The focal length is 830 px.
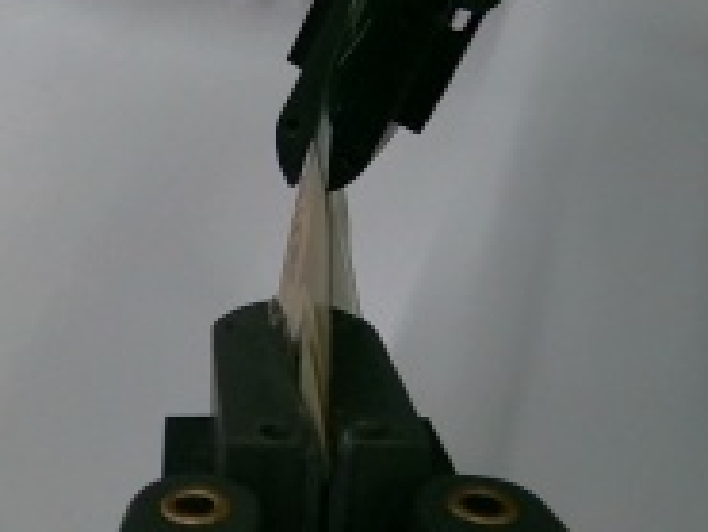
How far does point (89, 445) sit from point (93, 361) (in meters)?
0.032

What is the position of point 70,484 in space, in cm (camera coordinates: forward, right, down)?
(24.2, -8.7, 6.7)

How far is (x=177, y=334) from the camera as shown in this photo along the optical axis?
10.92 inches

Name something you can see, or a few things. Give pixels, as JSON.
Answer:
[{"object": "packet", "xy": [315, 239]}]

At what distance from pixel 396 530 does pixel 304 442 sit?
0.48 inches

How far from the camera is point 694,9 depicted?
1.261 feet

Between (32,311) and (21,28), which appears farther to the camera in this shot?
(21,28)

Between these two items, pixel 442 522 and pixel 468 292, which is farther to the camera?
pixel 468 292

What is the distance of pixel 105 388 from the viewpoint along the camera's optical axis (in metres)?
0.263

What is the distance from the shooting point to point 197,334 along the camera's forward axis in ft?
0.910

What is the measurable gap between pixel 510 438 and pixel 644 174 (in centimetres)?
12.2

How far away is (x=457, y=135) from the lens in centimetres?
33.7

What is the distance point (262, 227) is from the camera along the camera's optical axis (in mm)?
307

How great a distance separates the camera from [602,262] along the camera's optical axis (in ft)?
0.987

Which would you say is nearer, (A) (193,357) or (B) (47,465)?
(B) (47,465)

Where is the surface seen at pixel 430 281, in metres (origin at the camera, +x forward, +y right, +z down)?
(0.294, 0.025, 0.006)

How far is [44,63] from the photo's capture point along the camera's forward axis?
365 millimetres

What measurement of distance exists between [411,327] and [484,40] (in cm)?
15.1
